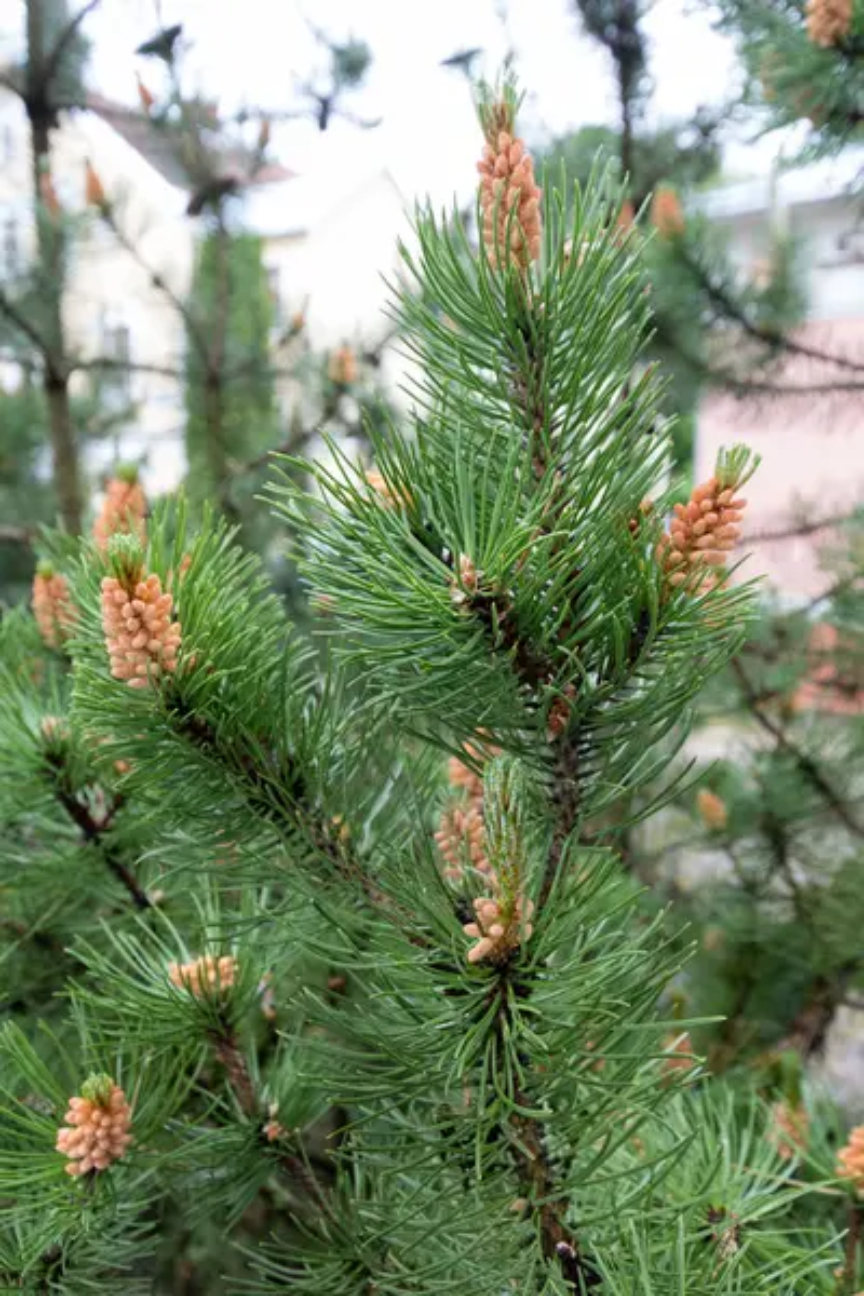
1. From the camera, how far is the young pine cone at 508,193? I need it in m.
0.478 meters.
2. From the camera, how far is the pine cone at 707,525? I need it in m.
0.466 meters.
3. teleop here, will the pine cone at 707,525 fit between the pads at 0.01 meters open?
No.
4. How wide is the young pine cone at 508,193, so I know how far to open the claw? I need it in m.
0.019 meters.
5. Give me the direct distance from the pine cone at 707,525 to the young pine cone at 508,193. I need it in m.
0.122 meters.
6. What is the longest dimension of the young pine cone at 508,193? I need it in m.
0.053 meters.
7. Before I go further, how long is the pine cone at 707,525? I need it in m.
0.046 meters.
